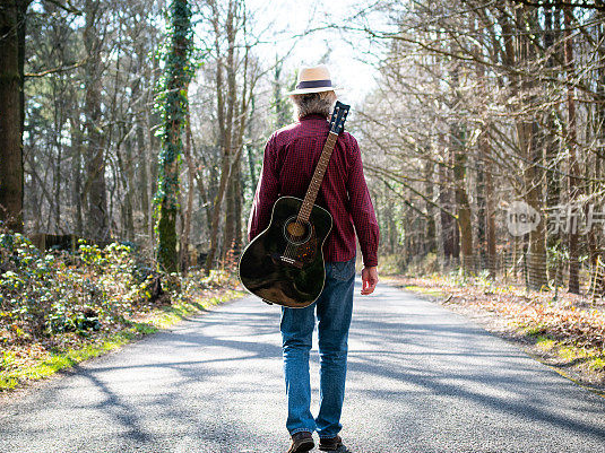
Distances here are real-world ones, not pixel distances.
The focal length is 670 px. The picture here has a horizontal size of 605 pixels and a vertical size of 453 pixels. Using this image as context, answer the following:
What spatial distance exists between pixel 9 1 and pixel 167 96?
329 cm

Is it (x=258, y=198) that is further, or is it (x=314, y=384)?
(x=314, y=384)

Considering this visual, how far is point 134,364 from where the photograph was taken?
6.74 metres

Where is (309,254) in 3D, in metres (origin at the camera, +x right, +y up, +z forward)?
(0.04, -0.16, 3.75)

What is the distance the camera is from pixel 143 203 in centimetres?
2972

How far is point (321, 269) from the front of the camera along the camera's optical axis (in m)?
3.75

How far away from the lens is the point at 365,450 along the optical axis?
3861mm

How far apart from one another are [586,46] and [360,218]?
10.4 metres

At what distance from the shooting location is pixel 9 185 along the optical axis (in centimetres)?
1194

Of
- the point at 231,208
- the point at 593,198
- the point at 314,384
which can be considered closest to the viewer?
the point at 314,384

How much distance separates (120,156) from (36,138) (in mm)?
4588

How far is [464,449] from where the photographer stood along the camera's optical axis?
388 centimetres

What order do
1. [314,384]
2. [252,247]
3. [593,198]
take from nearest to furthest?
[252,247] → [314,384] → [593,198]

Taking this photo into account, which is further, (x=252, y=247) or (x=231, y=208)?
(x=231, y=208)

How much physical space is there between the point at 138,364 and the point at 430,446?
145 inches

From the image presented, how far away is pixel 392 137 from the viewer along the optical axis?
21781 mm

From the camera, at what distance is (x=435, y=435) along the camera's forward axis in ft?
13.6

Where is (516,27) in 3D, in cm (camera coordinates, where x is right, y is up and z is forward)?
(359, 334, 1126)

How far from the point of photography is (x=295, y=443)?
361cm

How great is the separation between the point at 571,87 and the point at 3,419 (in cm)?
821

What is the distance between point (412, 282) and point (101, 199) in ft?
41.7

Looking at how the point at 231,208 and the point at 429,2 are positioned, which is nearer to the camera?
the point at 429,2

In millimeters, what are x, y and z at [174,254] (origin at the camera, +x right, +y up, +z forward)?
(-2681, -591, 14161)
